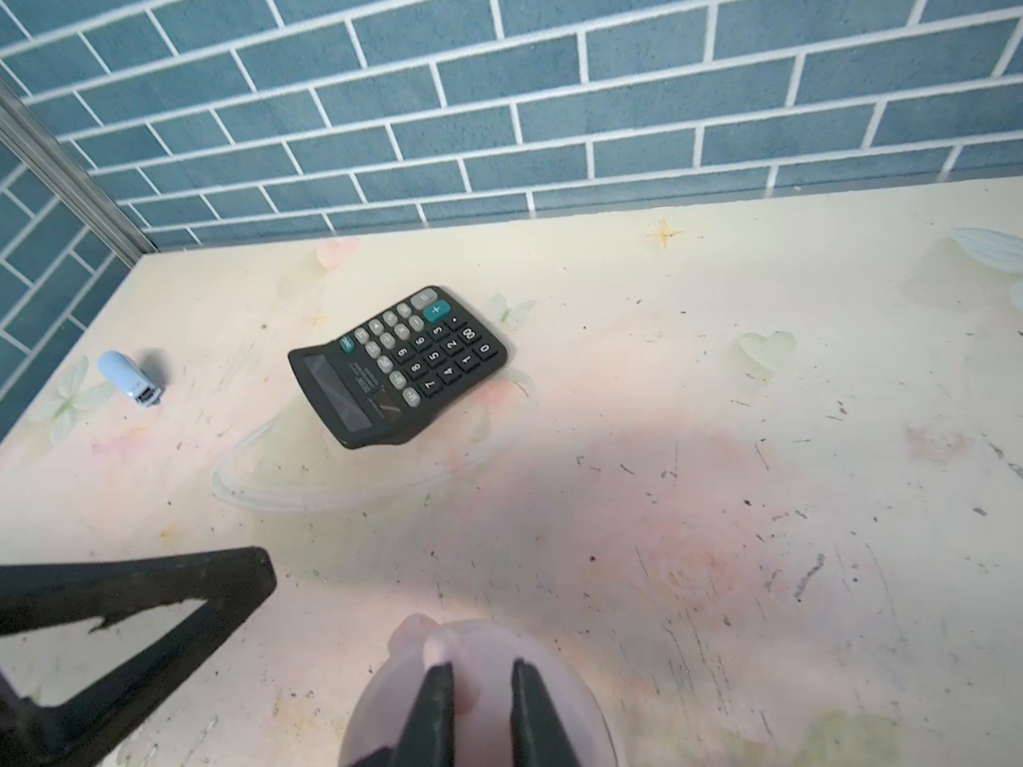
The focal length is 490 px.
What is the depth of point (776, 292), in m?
0.367
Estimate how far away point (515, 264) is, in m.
0.457
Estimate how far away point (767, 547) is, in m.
0.273
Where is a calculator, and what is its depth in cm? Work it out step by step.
Pixel: (379, 379)
Edges: (316, 411), (488, 330)
Apparent size = √((488 - 316)² + (411 - 330)²) = 190 px
Physical size ≈ 14.7 cm
Depth = focal length · physical size / apparent size = 490 · 14.7 / 190 = 37.9 cm
